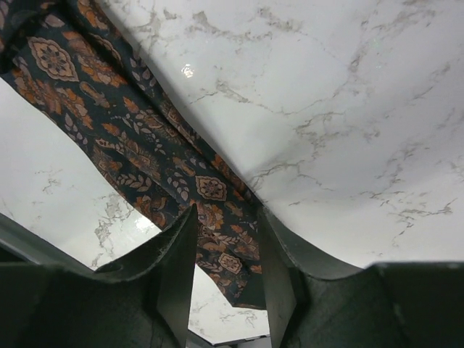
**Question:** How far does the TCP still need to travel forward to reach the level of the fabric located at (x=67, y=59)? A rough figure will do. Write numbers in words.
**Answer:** Three centimetres.

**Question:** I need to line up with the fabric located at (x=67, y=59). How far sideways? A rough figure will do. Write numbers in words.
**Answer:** Left by seven centimetres.

